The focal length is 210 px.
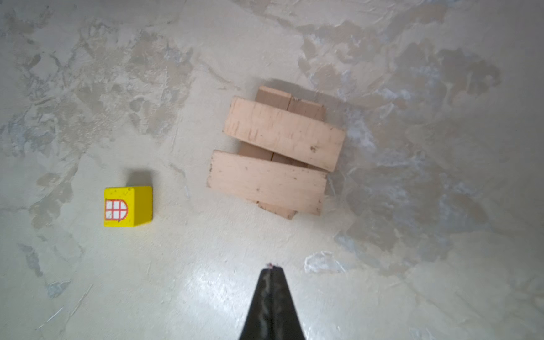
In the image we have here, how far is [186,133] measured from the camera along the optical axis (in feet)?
0.580

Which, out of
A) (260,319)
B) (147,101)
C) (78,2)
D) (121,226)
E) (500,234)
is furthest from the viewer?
(78,2)

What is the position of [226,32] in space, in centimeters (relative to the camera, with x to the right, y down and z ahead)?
(-3.8, -10.7, 17.2)

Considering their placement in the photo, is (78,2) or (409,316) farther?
(78,2)

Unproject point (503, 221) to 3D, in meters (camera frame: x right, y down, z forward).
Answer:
(0.140, 0.029, 0.130)

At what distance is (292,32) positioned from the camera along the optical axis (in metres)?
0.161

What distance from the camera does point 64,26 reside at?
0.692 ft

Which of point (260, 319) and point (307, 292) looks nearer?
point (260, 319)

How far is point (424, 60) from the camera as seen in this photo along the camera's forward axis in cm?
14.1

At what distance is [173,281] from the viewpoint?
0.573 ft

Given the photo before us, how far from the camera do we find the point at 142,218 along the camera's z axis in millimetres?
171

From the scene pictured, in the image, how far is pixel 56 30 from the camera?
21.3cm

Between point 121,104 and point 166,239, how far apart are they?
0.122 m

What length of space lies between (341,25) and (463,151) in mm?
114

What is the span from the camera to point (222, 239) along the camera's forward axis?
6.58 inches

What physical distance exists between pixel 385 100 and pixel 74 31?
0.976ft

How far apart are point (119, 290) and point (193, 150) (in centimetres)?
13.1

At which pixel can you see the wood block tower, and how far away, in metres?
[277, 153], 0.146 metres
